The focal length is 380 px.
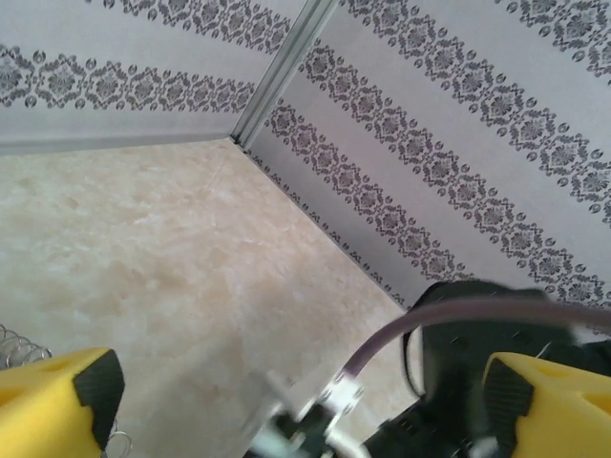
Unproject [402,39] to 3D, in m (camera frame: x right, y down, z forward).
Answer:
(0.176, -0.327, 0.633)

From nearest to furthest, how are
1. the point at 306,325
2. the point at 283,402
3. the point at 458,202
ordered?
the point at 283,402 < the point at 306,325 < the point at 458,202

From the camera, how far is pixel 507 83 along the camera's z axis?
0.58 metres

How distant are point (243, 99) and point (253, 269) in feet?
1.31

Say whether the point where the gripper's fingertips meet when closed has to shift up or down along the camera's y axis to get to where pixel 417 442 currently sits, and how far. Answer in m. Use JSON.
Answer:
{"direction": "down", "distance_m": 0.079}

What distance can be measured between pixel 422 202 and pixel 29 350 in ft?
1.99

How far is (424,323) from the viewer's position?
0.598ft

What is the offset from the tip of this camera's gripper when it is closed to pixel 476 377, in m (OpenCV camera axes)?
(0.077, 0.029, 0.069)

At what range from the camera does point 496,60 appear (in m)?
0.58

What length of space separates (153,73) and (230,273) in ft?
1.01

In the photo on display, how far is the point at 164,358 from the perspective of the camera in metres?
0.35

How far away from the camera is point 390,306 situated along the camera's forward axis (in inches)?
25.31

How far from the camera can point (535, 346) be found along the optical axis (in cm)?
16.5

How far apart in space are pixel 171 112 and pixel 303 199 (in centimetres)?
31.4

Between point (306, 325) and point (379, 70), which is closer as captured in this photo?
point (306, 325)

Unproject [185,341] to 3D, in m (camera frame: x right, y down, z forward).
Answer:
(-0.114, 0.109, 0.375)

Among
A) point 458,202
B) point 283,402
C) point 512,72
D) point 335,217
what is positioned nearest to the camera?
point 283,402

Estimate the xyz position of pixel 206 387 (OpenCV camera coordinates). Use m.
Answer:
(-0.087, 0.147, 0.353)

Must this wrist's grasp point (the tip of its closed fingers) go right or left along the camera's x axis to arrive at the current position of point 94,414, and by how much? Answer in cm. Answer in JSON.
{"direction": "left", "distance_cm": 4.8}

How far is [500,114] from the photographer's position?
59.2cm

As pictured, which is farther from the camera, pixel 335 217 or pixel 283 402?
pixel 335 217

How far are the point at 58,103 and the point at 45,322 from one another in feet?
0.94

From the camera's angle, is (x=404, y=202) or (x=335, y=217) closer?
(x=404, y=202)

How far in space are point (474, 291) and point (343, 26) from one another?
62.4 centimetres

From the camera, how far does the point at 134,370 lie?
1.070 feet

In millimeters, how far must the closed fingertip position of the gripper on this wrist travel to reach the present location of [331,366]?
396

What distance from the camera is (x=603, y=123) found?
0.54m
